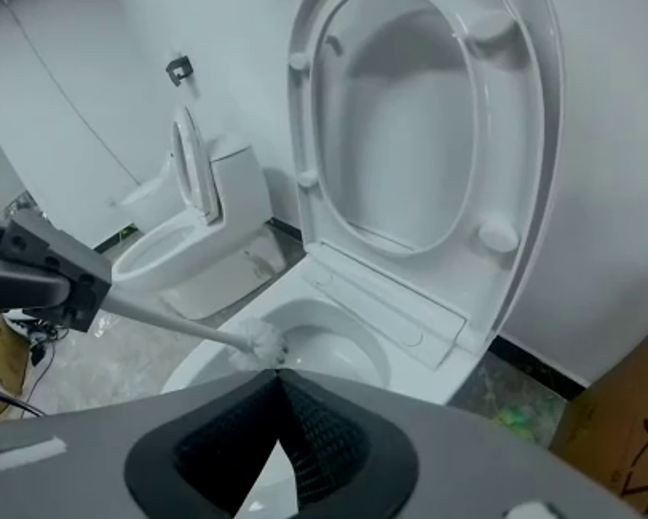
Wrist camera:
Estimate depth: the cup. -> I'd need a view that shows the cup, and this one doesn't.
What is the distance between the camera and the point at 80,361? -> The point at 80,361 sits about 0.888 meters away.
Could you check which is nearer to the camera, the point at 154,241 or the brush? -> The brush is closest.
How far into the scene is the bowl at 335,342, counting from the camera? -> It's 0.533 meters away.
